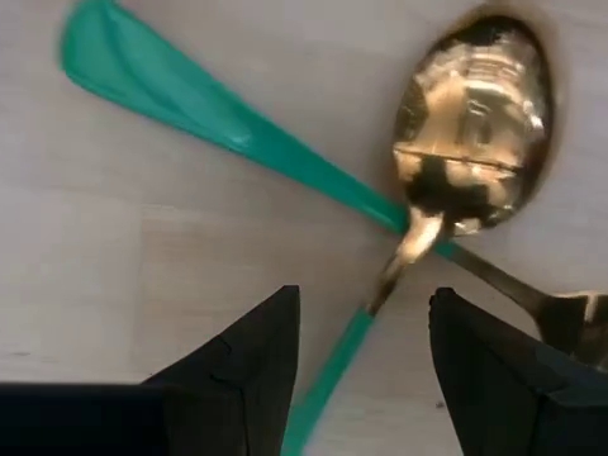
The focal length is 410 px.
Explaining to a person looking back at the camera: is the fork at (199,94) on their right or left relative to the spoon at (473,107)?
Answer: right
If the left and right halves of the photo were swapped, would the spoon at (473,107) end up in the left half?
Answer: yes
